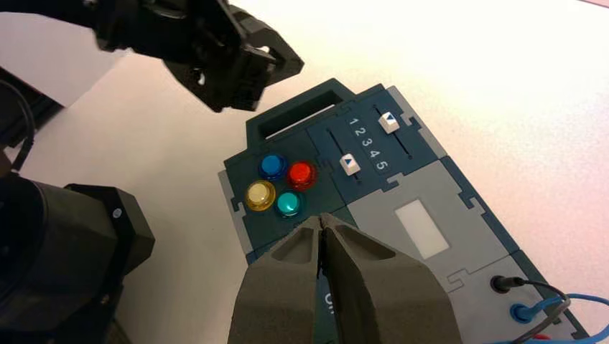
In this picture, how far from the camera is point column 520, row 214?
I'd say 337 millimeters.

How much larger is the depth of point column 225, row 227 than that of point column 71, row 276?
It's 142 millimeters farther away.

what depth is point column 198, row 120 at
I'd estimate 492 millimeters.

